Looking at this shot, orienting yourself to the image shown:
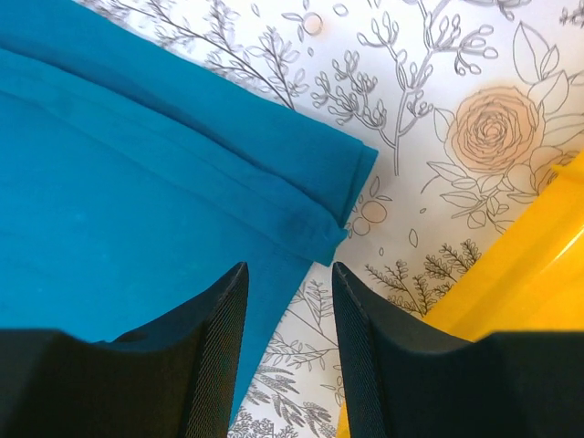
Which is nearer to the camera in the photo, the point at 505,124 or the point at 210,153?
the point at 505,124

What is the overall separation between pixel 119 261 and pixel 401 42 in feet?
0.638

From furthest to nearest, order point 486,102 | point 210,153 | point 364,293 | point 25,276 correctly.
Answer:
1. point 25,276
2. point 210,153
3. point 486,102
4. point 364,293

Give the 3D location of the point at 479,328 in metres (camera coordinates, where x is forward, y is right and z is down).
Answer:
(0.126, 0.066, 0.038)

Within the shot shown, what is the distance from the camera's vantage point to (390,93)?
16.6cm

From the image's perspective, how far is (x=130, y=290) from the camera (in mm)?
221

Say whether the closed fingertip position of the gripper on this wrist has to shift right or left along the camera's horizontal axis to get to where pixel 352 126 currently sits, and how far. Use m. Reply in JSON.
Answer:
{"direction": "right", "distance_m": 0.031}

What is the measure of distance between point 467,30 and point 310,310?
0.516ft

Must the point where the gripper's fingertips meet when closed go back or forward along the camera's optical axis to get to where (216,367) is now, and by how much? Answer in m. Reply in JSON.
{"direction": "back", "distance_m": 0.062}

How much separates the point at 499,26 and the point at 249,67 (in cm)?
11.2

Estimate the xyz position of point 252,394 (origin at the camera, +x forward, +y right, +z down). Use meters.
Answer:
(0.229, -0.026, 0.110)

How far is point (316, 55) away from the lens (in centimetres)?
16.7

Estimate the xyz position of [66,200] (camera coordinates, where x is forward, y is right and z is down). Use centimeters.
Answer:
(21.1, -13.4, -1.4)

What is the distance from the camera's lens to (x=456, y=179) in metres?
0.171

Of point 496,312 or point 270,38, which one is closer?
point 496,312

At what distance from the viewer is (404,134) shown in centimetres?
17.0

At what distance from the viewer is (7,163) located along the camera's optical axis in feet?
0.693

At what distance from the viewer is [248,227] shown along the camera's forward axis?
19.6cm

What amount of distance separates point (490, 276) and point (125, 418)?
13.8 centimetres

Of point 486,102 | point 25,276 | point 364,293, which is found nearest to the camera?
point 364,293

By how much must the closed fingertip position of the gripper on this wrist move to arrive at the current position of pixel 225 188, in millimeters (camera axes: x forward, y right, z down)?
(42, -34, -38)

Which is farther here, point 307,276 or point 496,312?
point 307,276

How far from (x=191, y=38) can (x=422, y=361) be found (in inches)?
7.16

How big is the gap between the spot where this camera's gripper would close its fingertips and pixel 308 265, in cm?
4.8

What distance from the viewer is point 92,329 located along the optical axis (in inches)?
9.28

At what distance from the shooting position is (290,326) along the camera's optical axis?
0.689 ft
